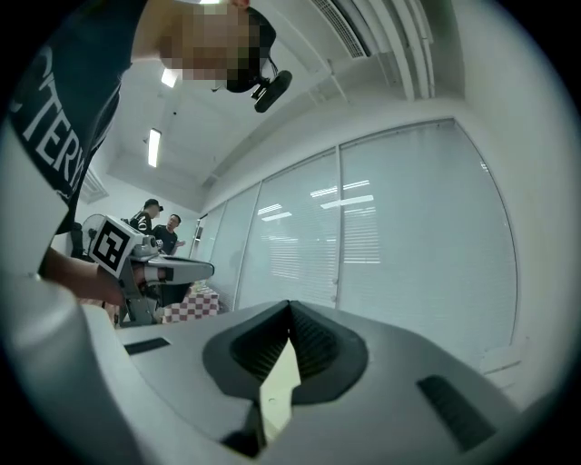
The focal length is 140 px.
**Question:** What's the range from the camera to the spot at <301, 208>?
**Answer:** ~114 cm.

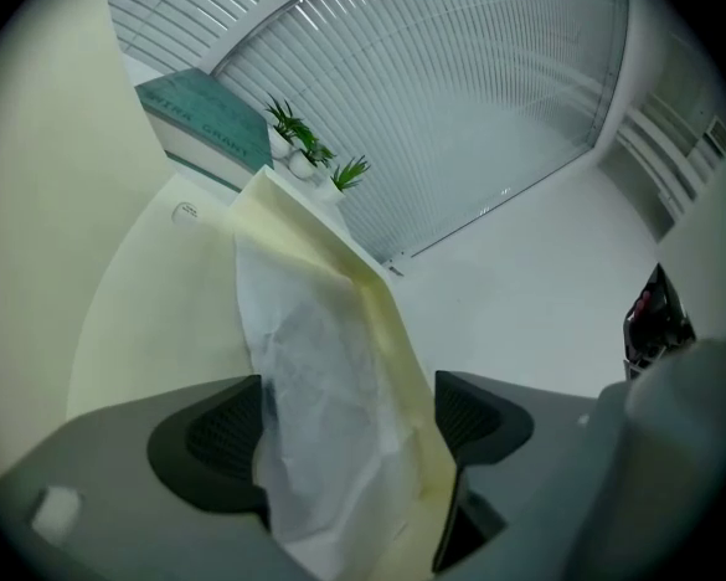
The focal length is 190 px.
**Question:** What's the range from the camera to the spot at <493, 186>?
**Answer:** ~71 cm.

